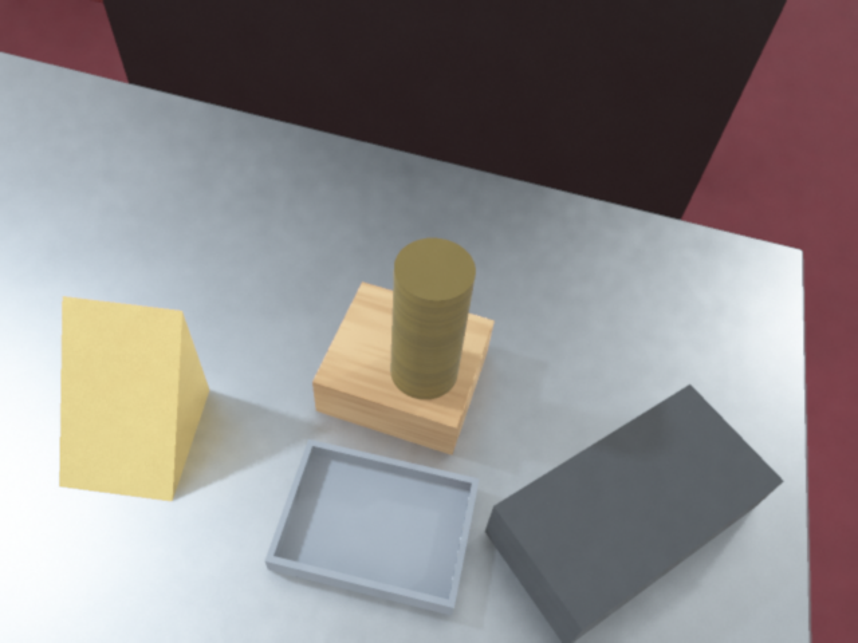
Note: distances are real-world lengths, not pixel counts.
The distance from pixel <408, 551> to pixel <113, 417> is 13.0 cm.
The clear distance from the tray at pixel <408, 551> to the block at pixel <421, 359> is 1.3 cm.
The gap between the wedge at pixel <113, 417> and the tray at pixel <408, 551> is 4.7 cm.
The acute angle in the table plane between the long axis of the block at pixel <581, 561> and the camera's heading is 52°.
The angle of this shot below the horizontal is 54°.
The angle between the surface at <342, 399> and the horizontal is 90°.
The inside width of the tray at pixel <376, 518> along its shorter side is 4.8 cm.
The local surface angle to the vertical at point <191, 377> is 0°.
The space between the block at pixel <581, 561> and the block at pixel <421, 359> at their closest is 3.5 cm.
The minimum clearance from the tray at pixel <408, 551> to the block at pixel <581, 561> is 0.7 cm.
